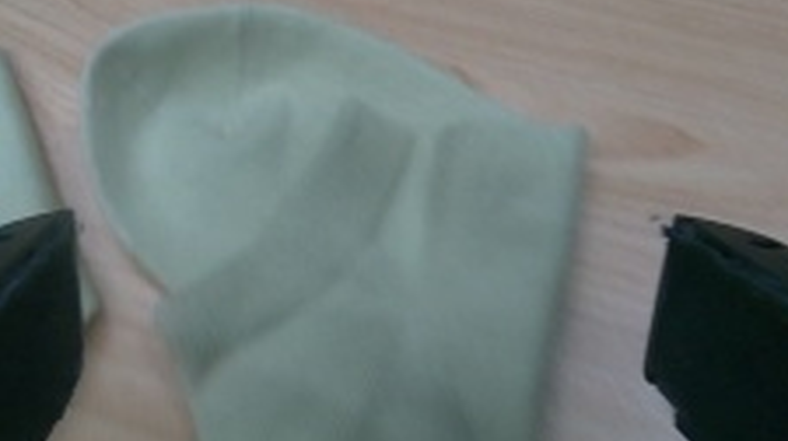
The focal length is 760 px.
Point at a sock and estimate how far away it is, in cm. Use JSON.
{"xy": [337, 204], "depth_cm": 17.1}
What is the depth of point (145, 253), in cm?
17.1
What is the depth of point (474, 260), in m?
0.16
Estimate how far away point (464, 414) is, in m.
0.15
